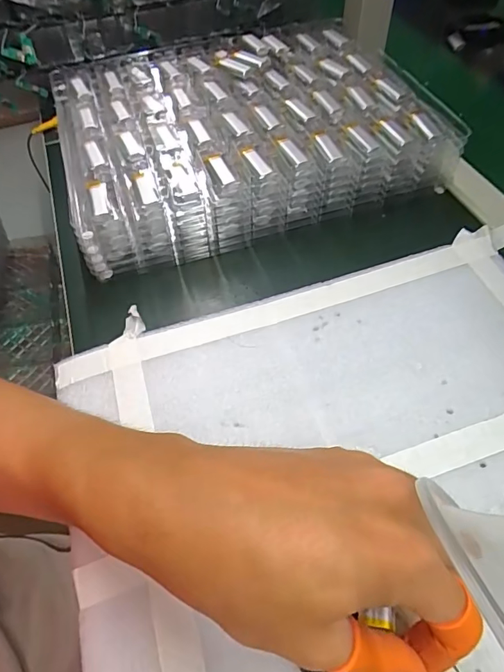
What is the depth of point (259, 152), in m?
0.414
